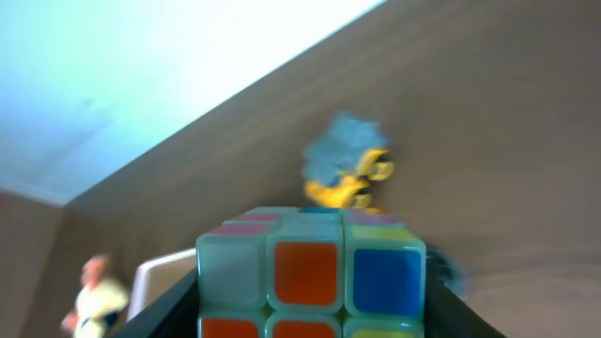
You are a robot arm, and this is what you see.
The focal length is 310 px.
Measured from the camera, the puzzle cube @ (315, 276) is 7 centimetres away.
The camera is separated from the spot at pixel (189, 301) by 7 centimetres.
The Euclidean distance from the puzzle cube @ (315, 276) to the spot at pixel (387, 61) measures 39 centimetres.
